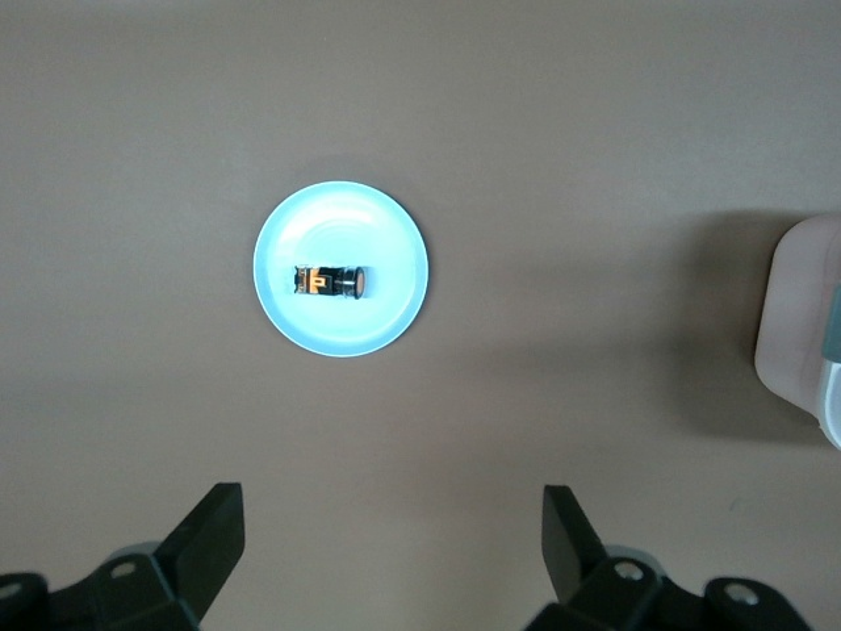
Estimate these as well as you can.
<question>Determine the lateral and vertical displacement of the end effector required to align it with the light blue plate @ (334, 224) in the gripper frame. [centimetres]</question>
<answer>8.6 centimetres left, 13.2 centimetres up.</answer>
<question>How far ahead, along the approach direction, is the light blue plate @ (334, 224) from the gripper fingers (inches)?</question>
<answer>15.4 inches.</answer>
